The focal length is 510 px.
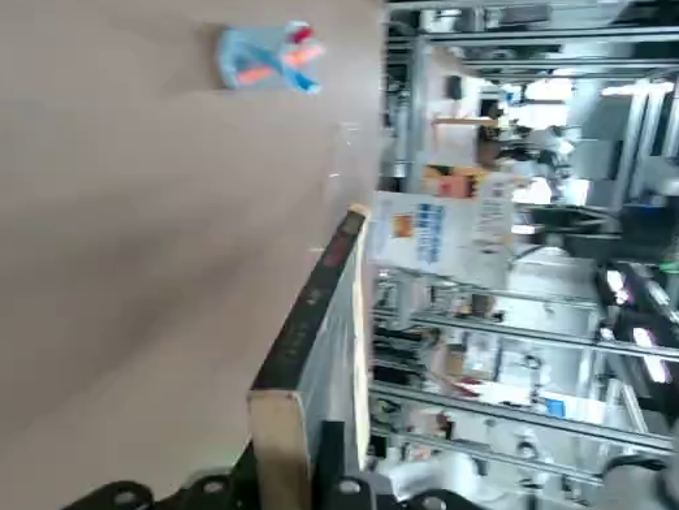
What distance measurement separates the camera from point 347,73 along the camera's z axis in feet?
3.868

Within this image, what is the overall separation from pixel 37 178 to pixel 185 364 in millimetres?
327

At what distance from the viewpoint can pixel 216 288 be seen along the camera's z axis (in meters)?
0.735

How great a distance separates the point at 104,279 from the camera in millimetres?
524

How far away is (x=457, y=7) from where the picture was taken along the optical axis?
1.352 metres

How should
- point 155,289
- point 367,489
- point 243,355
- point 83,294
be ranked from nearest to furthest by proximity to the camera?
1. point 367,489
2. point 83,294
3. point 155,289
4. point 243,355

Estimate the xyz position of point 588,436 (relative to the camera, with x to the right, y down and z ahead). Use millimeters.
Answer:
(766, 559, 1530)

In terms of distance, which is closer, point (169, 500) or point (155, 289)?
point (169, 500)

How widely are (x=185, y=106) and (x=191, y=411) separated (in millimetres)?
414

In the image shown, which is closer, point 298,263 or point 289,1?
point 289,1

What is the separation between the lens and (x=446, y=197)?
116.5cm

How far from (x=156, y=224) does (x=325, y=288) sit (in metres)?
0.483

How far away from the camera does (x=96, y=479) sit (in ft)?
1.756

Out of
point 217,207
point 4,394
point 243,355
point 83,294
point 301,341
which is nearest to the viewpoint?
point 301,341

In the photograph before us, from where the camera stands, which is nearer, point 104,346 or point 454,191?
point 104,346

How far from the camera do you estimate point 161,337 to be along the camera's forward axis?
625 millimetres

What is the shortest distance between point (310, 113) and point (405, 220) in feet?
1.024

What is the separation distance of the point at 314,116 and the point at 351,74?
0.252 meters

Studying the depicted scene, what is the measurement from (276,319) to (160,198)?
40.7cm

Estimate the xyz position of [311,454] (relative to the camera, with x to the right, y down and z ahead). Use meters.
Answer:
(-0.006, 0.046, 0.114)

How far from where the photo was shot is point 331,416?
147 millimetres

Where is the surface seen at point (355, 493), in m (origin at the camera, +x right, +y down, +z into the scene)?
(0.003, 0.051, 0.105)

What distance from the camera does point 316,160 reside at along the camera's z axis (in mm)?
1052
